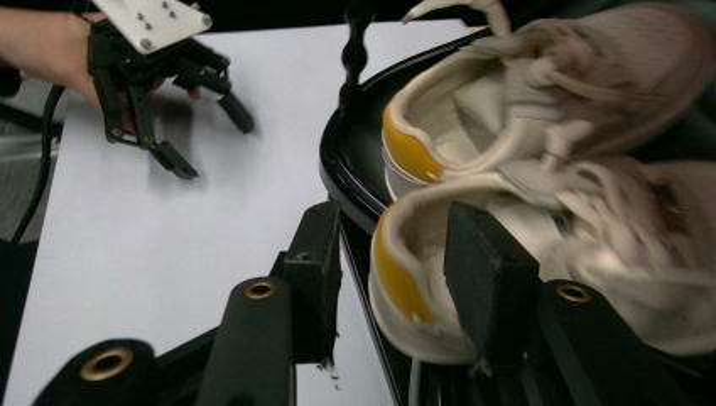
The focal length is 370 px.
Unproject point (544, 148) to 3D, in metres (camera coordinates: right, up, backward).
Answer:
(0.077, 0.022, -0.151)

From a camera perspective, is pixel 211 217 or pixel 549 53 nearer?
pixel 549 53

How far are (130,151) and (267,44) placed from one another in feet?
0.712

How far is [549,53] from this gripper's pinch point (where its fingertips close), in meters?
0.105

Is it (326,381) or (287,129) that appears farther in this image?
(287,129)

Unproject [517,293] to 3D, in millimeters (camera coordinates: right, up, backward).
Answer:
(31, -18, -71)

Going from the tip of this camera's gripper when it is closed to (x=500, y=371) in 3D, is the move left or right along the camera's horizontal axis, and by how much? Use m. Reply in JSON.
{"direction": "right", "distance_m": 0.021}

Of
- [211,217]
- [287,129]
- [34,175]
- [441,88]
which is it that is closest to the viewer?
[441,88]

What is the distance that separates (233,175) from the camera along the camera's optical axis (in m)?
0.347

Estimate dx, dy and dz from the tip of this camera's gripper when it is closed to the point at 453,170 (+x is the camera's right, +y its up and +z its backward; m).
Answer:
(0.031, 0.020, -0.039)

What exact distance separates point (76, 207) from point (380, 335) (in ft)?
0.908

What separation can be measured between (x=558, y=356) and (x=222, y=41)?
1.654 ft

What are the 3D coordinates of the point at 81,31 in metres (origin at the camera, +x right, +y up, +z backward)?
(-0.214, 0.133, -0.284)

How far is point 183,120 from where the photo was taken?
379mm

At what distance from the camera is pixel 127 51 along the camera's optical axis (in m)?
0.284

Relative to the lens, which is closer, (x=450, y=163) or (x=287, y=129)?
(x=450, y=163)

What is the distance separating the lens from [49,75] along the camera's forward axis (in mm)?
301

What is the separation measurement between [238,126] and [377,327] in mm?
234

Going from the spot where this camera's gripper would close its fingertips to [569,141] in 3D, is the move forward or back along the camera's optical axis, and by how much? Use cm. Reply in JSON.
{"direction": "forward", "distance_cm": 3.6}

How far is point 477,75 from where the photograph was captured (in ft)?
0.595

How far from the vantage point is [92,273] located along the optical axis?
0.281 metres

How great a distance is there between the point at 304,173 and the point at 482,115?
210mm

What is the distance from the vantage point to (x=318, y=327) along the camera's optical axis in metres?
0.074

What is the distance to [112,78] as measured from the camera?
11.32 inches

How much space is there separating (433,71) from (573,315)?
0.140 m

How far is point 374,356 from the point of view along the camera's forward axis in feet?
0.866

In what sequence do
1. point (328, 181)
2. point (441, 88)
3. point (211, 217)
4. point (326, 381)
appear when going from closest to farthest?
point (441, 88) → point (328, 181) → point (326, 381) → point (211, 217)
